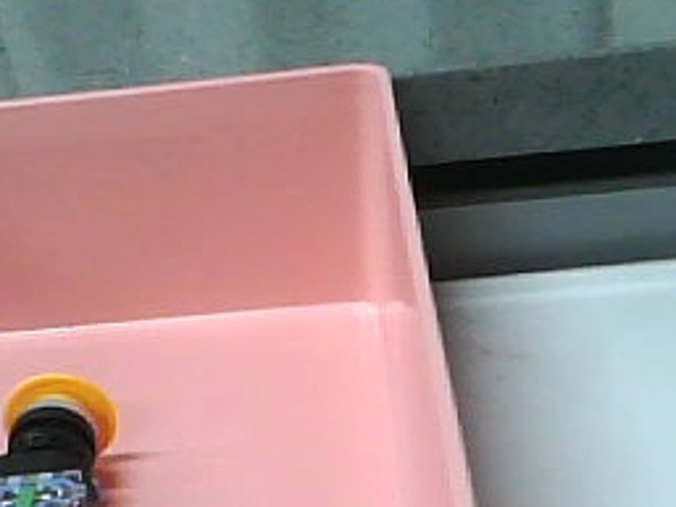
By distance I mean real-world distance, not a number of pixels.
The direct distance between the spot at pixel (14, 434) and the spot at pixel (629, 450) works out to 20 centimeters.
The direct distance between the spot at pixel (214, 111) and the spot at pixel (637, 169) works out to 18 centimeters.
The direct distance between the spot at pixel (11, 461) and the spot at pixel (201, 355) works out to 13 centimeters.
